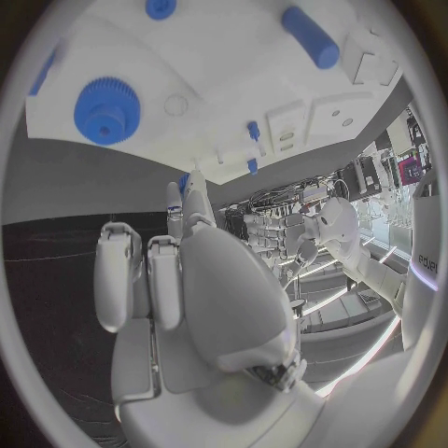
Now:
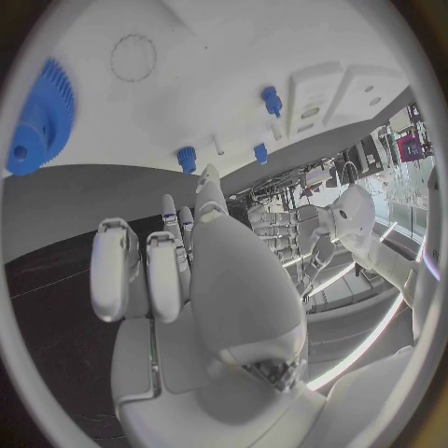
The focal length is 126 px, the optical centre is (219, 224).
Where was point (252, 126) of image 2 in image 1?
[243, 145]
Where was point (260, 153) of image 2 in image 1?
[252, 166]
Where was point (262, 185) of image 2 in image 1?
[260, 197]
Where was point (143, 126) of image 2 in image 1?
[173, 138]
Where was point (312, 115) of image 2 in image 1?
[289, 138]
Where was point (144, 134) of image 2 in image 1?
[172, 143]
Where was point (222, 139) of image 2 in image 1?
[222, 153]
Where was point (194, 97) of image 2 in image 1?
[205, 126]
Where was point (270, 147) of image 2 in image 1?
[260, 161]
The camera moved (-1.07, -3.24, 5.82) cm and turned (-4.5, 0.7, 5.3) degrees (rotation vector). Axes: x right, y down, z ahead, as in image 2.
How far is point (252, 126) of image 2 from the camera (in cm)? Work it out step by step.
Same point in image 1: (243, 145)
Lens distortion: too large to triangulate
Estimated depth ≈ 12.9 cm
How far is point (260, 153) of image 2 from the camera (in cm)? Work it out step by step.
Same point in image 1: (252, 166)
Lens distortion: too large to triangulate
Estimated depth ≈ 18.0 cm
